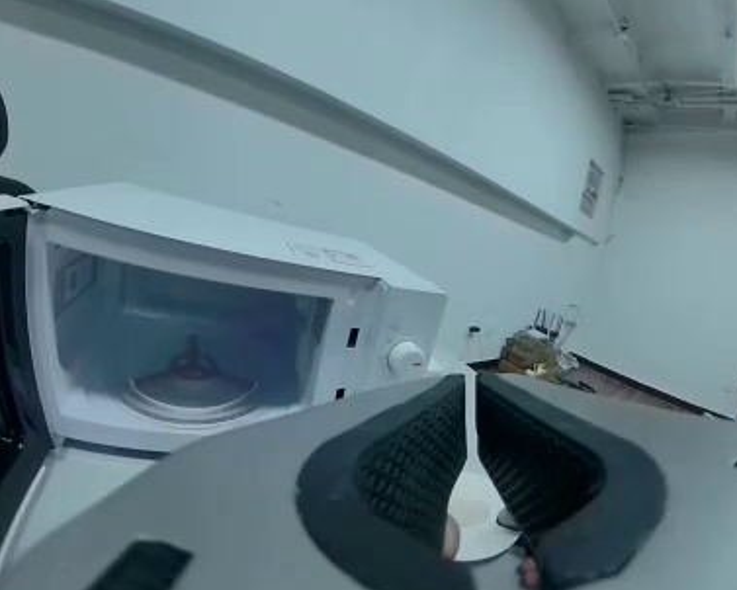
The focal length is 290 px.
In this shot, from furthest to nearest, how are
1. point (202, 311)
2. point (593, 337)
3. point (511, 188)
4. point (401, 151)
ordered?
point (593, 337) → point (511, 188) → point (401, 151) → point (202, 311)

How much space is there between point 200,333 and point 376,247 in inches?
46.65

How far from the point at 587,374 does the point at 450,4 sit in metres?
3.438

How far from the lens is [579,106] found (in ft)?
5.624

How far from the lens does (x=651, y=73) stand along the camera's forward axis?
140.3cm

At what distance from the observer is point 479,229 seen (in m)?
1.882

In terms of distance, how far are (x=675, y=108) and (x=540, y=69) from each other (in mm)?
1796

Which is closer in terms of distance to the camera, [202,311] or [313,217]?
[202,311]

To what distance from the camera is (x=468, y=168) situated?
4.954 ft

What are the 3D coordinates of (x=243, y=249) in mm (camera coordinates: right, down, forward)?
(-118, -39, 283)

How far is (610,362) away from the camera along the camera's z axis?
8.417 ft

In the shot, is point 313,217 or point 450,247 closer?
point 313,217

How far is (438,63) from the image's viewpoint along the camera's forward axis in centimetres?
117.7

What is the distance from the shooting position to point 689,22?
712 mm

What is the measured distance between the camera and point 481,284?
2.061 metres

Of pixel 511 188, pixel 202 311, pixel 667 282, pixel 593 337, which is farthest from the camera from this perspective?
pixel 593 337

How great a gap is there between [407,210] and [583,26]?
217.8 cm

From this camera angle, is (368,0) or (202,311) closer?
(202,311)

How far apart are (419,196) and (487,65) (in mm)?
900

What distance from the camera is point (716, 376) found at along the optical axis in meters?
1.593

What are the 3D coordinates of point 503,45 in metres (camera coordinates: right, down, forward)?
(0.724, -1.511, 1.255)

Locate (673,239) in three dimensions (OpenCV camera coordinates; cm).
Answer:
(301.9, -42.8, 191.0)

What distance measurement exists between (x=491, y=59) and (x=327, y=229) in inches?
53.85
